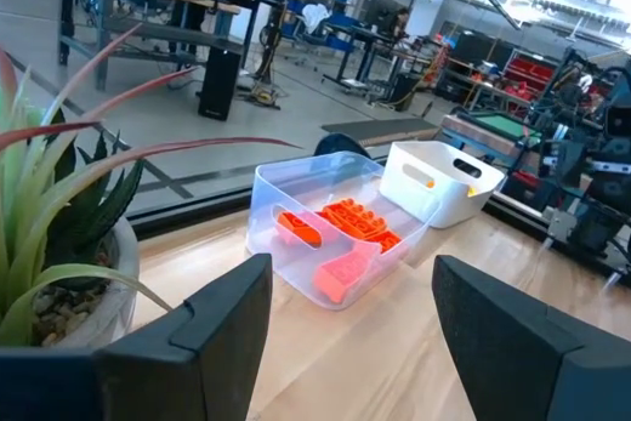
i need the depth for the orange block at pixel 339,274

330 mm

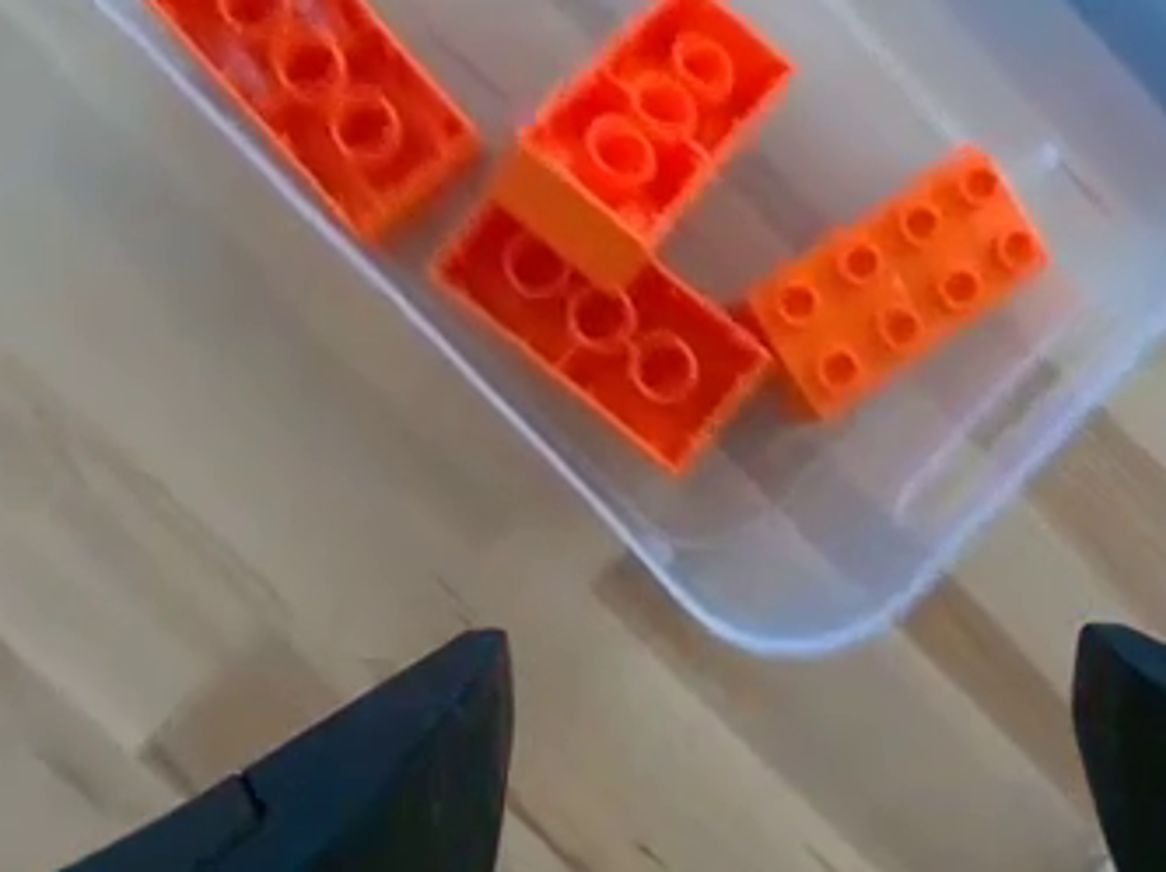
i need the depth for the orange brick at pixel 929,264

249 mm

